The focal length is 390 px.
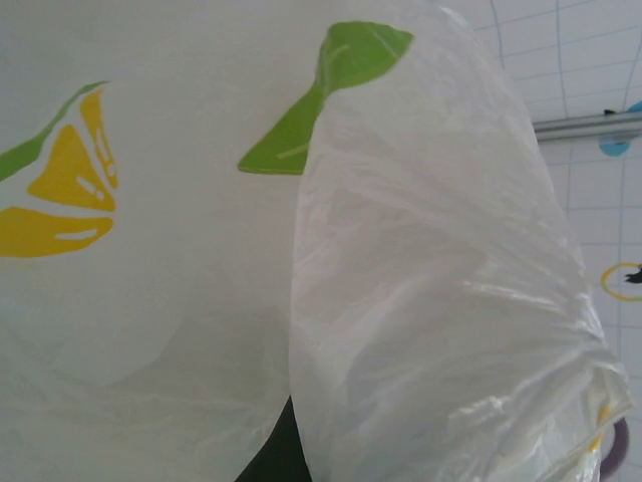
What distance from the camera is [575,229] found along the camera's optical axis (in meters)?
0.729

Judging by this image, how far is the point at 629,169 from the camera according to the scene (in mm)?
702

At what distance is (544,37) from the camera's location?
566 millimetres

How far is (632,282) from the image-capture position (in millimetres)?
664

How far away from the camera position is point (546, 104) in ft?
2.364

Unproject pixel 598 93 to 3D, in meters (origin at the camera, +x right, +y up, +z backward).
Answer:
(0.477, 0.255, -0.666)

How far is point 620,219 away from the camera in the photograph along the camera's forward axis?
0.694 m

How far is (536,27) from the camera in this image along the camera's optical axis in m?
0.552

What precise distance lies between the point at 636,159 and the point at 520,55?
307 mm

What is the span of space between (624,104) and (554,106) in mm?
108

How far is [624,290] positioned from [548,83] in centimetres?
37.7

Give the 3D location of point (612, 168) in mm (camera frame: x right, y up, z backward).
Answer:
(540, 138, -717)

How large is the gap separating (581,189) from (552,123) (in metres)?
0.142

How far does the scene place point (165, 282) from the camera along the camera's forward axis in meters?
0.233

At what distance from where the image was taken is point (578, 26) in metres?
0.539

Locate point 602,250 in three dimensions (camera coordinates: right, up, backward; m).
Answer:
(0.507, -0.014, -0.697)
